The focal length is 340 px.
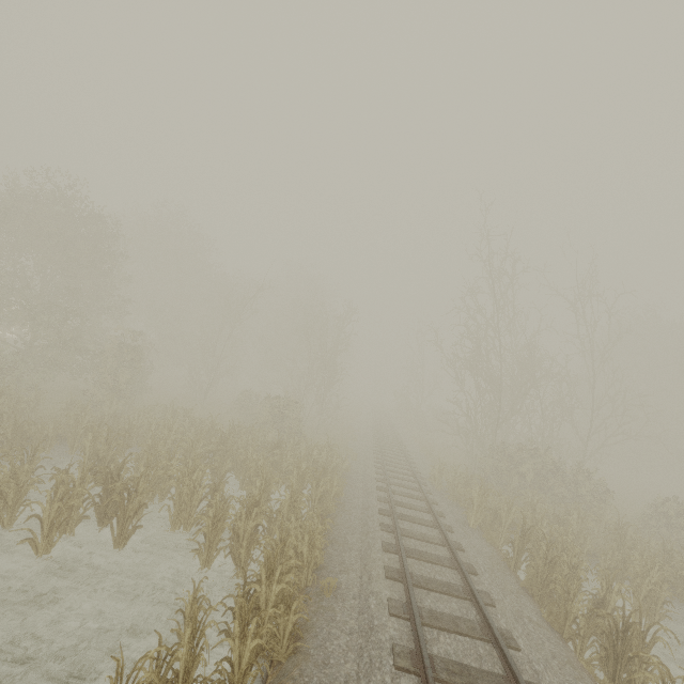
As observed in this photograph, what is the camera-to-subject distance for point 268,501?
10969 millimetres

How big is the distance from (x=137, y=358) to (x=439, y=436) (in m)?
29.4

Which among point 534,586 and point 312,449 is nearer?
point 534,586

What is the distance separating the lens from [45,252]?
18688mm

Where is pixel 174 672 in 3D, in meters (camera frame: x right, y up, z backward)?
(-2.26, -4.47, -4.62)

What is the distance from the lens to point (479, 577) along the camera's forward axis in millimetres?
8773

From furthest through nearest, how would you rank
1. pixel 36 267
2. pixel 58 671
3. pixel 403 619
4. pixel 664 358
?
pixel 664 358
pixel 36 267
pixel 403 619
pixel 58 671

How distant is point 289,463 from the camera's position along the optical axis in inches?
508

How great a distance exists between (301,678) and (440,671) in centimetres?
223

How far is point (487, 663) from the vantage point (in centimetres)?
596

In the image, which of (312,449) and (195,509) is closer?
(195,509)

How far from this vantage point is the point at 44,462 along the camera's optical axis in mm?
11672

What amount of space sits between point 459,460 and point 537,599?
55.8 feet

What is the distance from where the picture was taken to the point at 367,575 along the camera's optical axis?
26.0 feet

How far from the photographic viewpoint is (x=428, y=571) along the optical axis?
8547mm

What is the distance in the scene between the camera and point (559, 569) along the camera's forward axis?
29.2 ft

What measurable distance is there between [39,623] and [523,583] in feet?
35.7

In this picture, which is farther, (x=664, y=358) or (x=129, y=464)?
(x=664, y=358)

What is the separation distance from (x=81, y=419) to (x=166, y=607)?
27.5ft

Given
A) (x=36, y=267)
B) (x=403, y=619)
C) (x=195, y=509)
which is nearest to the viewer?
(x=403, y=619)

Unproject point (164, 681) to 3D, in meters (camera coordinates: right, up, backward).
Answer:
(-2.47, -4.71, -4.74)

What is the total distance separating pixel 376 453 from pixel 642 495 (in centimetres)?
2341
